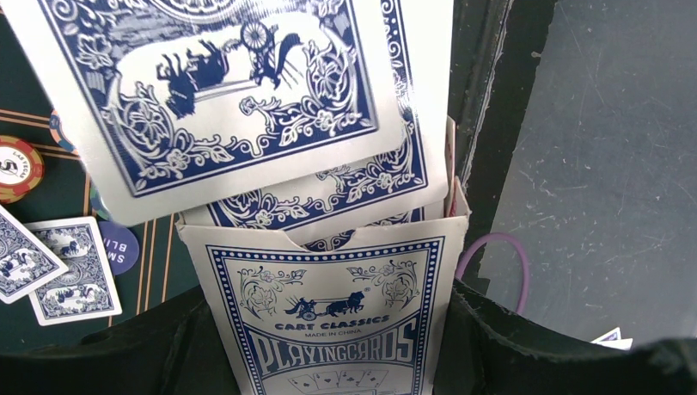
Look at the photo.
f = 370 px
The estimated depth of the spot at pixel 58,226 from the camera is 29.0 centimetres.
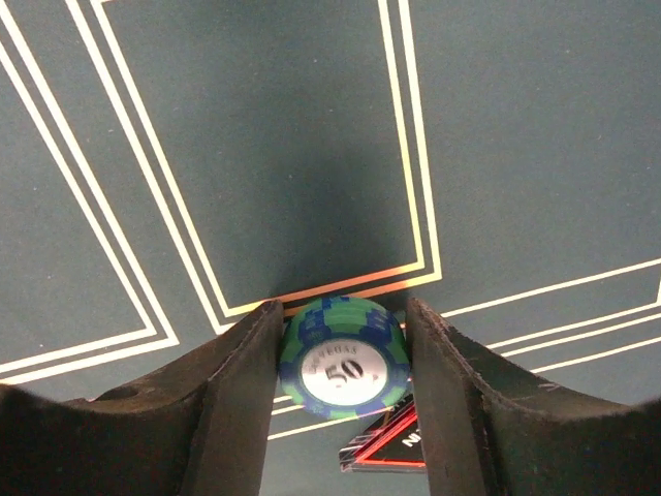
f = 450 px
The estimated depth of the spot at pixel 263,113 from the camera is 12.0 centimetres.
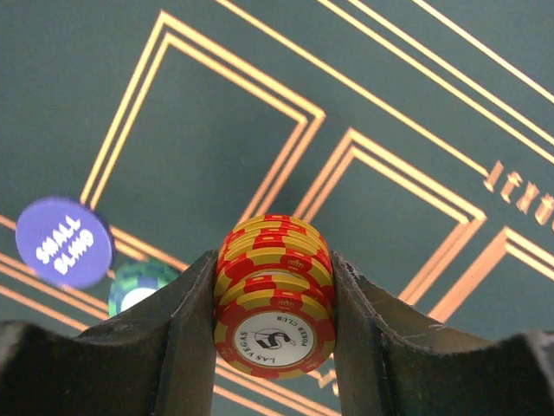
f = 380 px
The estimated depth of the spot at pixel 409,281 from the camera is 19.1 centimetres.
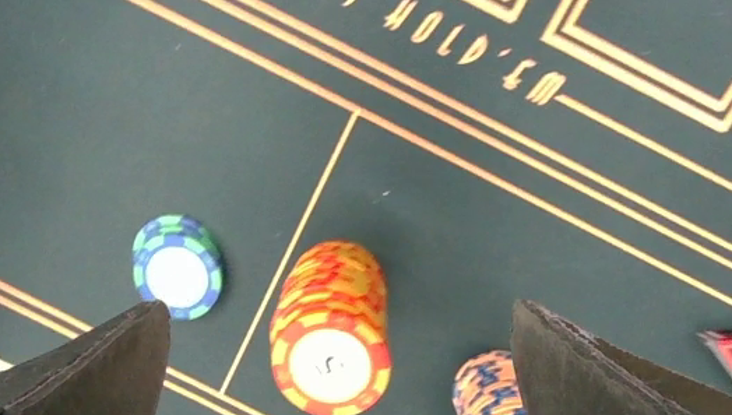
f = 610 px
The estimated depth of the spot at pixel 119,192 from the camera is 26.6 centimetres.
